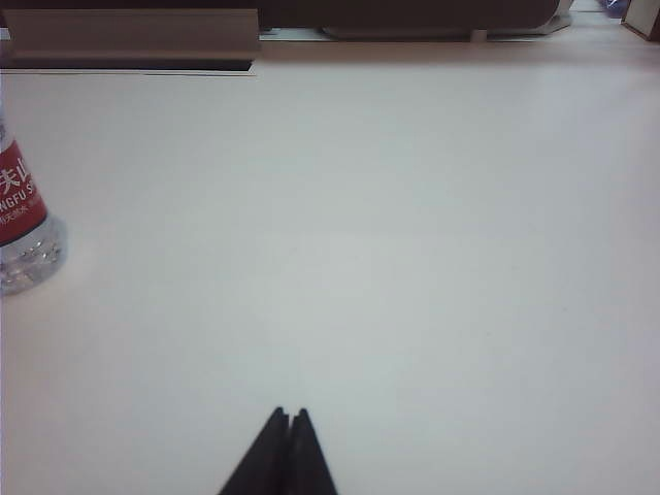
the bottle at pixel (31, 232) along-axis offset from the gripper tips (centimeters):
15.8
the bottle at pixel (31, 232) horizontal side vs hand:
left
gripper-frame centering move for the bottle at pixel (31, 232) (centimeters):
left: 16.1, down: 4.7
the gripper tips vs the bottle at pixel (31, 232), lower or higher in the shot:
lower
